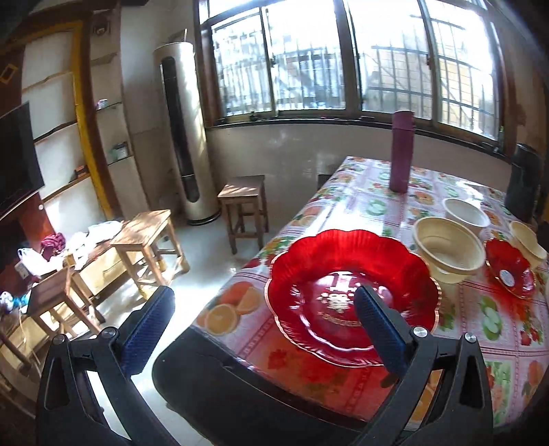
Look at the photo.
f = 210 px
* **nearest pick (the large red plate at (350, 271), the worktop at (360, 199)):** the large red plate
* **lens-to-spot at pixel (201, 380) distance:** 0.16m
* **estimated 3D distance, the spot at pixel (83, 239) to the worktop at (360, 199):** 1.82m
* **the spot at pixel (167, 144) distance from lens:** 1.83m
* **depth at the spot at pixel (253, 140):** 1.71m
